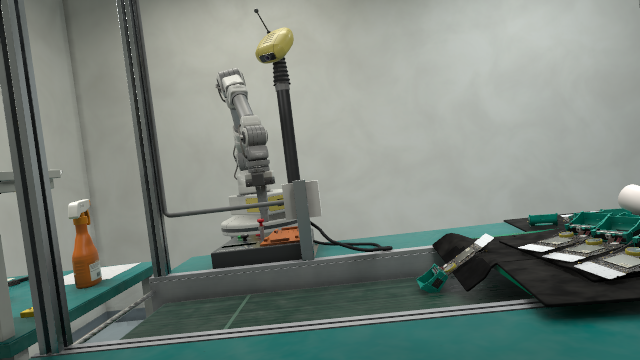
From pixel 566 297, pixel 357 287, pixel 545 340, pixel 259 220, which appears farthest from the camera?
pixel 259 220

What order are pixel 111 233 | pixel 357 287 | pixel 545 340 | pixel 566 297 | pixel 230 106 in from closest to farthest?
pixel 545 340, pixel 566 297, pixel 357 287, pixel 230 106, pixel 111 233

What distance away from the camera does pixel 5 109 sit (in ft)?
2.131

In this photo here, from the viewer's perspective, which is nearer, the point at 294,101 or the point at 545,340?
the point at 545,340

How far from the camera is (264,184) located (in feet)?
4.104

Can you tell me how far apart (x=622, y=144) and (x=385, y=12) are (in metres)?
1.888

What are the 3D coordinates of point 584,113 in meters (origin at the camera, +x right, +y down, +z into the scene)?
(1.841, -0.463, 3.000)

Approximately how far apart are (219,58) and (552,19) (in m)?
2.354

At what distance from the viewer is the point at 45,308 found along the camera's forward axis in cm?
65.9

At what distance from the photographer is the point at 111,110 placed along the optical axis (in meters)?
3.187

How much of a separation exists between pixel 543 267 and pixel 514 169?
2.528 metres

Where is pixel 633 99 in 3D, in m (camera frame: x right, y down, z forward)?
(2.165, -0.556, 2.978)

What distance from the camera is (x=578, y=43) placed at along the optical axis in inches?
117.45

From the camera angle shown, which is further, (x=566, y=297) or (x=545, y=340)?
(x=566, y=297)

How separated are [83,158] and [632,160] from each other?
393.2 centimetres

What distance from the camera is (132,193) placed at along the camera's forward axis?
320.5cm

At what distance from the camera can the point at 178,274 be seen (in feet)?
3.500

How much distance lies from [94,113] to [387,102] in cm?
215.6

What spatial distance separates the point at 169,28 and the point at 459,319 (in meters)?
3.123

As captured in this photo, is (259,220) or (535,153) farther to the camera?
(535,153)

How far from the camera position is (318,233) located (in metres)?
3.139

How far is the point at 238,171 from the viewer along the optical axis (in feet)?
10.346

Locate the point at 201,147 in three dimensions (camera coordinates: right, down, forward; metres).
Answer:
(-0.869, -0.238, 3.161)
